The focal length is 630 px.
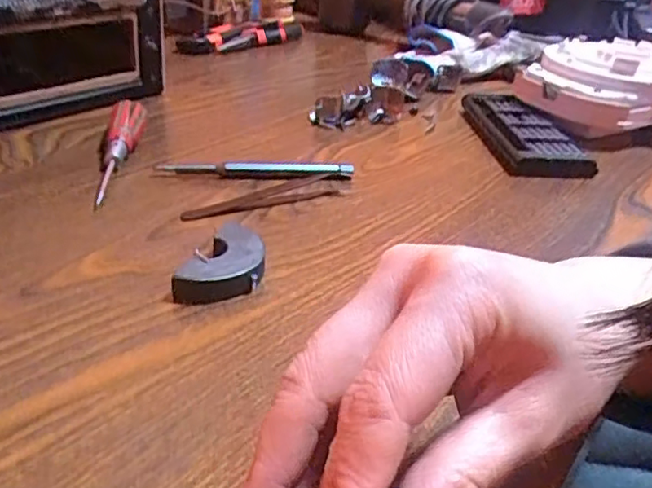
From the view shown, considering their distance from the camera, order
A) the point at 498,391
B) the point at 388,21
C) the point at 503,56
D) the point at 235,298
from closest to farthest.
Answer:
the point at 498,391
the point at 235,298
the point at 503,56
the point at 388,21

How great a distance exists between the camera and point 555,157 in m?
0.481

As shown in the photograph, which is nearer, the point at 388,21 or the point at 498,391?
the point at 498,391

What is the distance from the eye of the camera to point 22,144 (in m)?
0.459

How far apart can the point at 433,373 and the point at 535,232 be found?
280 mm

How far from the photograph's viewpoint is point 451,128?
567 millimetres

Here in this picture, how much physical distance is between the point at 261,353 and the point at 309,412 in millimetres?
127

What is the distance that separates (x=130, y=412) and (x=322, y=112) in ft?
1.161

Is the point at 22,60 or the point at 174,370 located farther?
the point at 22,60

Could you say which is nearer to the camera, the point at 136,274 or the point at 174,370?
the point at 174,370

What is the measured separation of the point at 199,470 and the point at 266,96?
453 mm

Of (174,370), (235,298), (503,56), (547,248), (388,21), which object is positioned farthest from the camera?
(388,21)

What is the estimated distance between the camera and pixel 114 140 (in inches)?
17.56

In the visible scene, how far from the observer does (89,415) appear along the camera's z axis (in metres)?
0.240

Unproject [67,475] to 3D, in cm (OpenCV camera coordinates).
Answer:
(-9.0, 8.1, 21.6)

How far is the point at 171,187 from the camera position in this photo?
0.418m

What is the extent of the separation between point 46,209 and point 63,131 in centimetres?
13.2

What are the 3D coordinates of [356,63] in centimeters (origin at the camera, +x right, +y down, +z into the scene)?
(3.6, -21.2, 73.9)

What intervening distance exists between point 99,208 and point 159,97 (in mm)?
222

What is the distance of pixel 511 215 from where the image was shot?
0.419 metres

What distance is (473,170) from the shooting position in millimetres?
486

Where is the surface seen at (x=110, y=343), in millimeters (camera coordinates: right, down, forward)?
(-97, 45, 279)

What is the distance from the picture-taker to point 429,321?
0.148 meters
